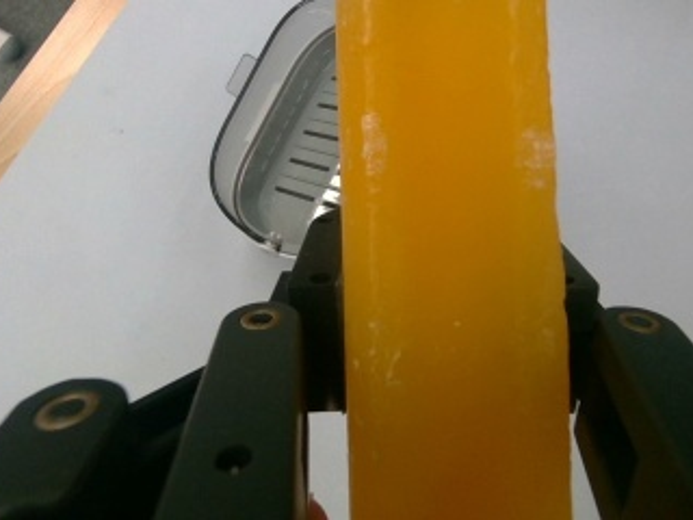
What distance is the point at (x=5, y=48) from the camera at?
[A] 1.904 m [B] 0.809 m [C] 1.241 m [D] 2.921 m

[C] 1.241 m

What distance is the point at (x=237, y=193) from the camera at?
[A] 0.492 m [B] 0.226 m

[B] 0.226 m

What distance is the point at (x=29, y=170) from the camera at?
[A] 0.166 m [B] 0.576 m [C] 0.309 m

[C] 0.309 m

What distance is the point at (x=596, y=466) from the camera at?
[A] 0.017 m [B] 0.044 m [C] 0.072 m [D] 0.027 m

[C] 0.072 m

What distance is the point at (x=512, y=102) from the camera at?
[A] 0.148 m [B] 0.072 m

[B] 0.072 m

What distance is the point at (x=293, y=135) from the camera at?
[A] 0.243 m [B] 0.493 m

[A] 0.243 m

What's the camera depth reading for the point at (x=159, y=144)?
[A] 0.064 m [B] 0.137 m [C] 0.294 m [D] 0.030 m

[C] 0.294 m

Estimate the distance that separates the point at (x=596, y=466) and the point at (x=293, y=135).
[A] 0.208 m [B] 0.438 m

[A] 0.208 m

